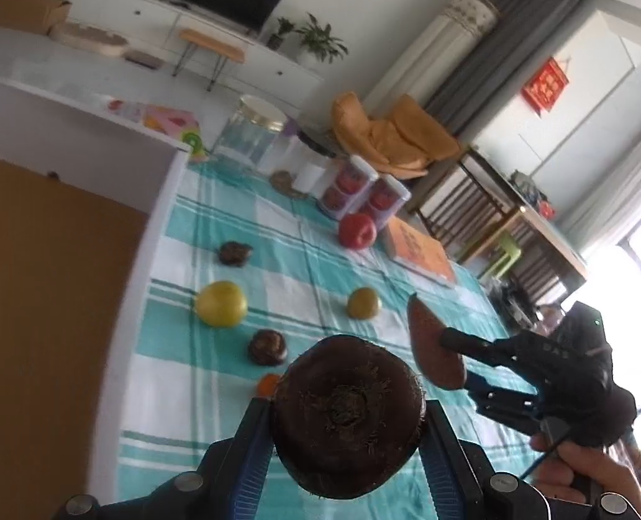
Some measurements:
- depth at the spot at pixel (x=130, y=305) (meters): 0.23
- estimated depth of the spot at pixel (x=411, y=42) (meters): 2.80
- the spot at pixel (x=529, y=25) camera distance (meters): 2.19
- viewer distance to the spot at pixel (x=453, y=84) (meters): 2.69
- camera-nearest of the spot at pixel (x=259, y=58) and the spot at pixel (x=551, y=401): spot at pixel (x=551, y=401)
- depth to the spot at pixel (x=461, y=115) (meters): 2.61
